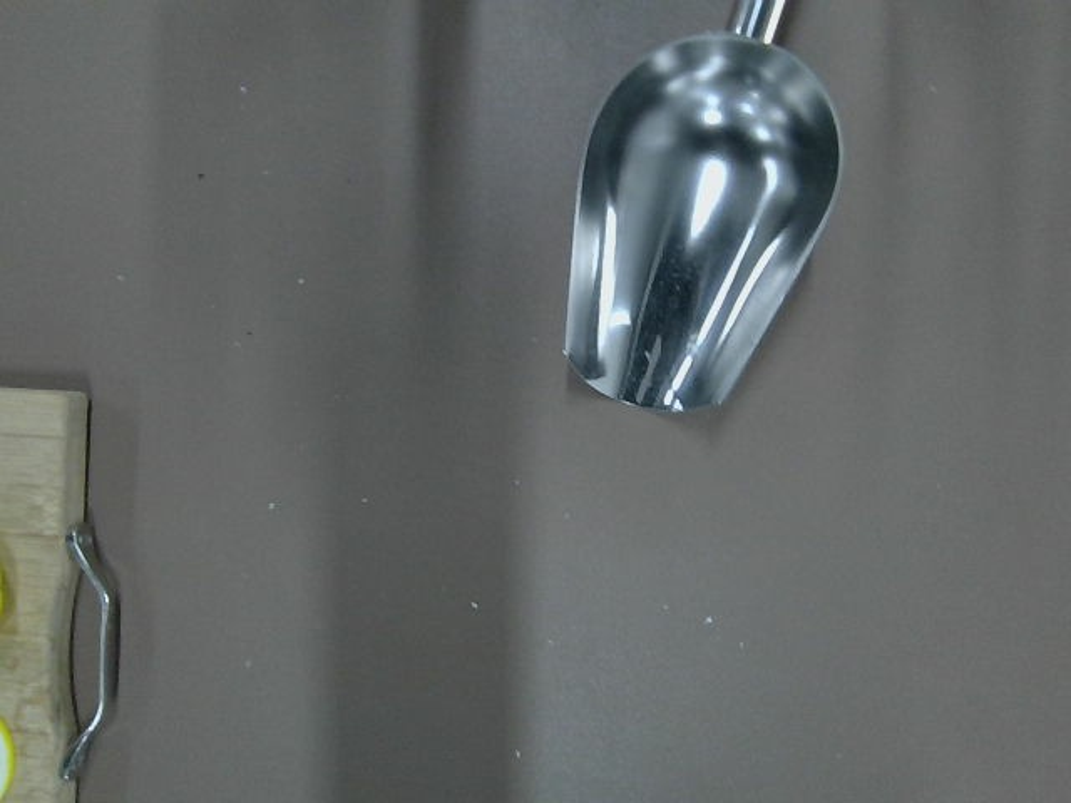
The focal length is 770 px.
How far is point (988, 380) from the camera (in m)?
0.326
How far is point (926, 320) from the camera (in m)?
0.327
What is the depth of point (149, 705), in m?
0.359
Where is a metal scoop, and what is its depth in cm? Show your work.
Position in the image: (712, 163)
Edge pixels: (582, 170), (821, 230)
Size in pixels = √((821 − 582)² + (230 − 170)²) = 246 px
True size ≈ 9.6 cm
Depth = focal length × true size / size in pixels = 770 × 9.6 / 246 = 30.0 cm
